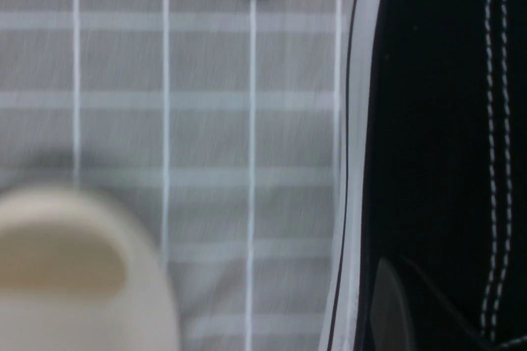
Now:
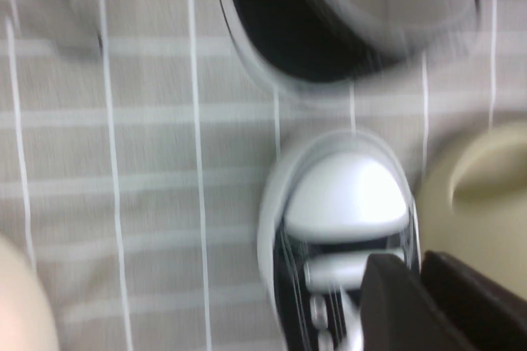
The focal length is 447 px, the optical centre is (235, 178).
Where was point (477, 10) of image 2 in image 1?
out of view
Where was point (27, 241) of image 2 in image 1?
[163, 237]
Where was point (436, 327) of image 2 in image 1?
on the gripper
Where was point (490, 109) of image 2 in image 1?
out of view
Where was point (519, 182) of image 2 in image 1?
out of view
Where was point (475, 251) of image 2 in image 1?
out of view
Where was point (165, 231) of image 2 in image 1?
[298, 238]
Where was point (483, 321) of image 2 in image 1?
on the gripper
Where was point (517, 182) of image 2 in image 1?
out of view
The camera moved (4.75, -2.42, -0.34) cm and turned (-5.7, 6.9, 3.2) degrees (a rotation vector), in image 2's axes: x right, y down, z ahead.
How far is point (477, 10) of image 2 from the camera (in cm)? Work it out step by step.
Same point in image 1: out of view, so can't triangulate
Depth ≈ 29.0 cm
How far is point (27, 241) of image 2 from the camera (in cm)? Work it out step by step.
Same point in image 1: (163, 237)
Lens distortion: small
Corrected for the turn = (163, 237) rotated by (5.7, -6.9, -3.2) degrees = (110, 199)
Disparity in x = 110 - 27 = 83 px
Pixels from centre = 110 - 235 = -125 px
Depth = (focal length × move right - pixels from centre × move ahead) / disparity = (447 × 4.75 - (-125) × (-0.34)) / 83 = (2123.25 - 42.5) / 83 = 2080.75 / 83 = 25.1 cm
